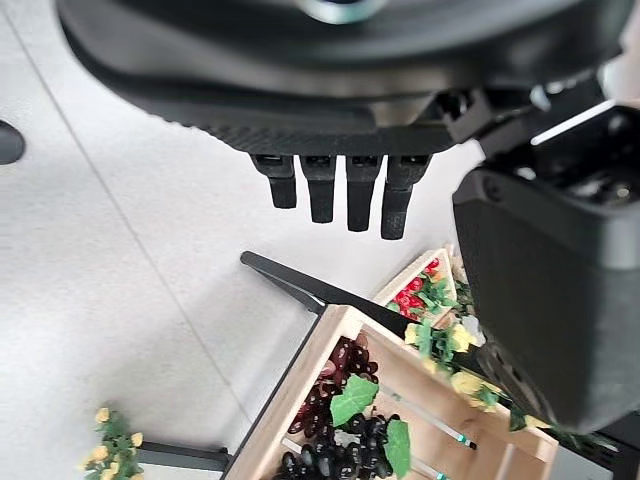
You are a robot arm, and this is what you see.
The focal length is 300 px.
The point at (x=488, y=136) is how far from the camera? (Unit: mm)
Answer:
64 mm
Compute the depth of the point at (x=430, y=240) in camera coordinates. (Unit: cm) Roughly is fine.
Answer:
122 cm
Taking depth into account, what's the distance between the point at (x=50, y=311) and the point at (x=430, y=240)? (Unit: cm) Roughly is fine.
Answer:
113 cm
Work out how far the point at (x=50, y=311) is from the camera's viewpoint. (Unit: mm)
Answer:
480 mm
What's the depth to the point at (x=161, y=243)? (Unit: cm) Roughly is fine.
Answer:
57 cm
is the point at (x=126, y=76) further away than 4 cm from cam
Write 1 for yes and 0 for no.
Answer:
1
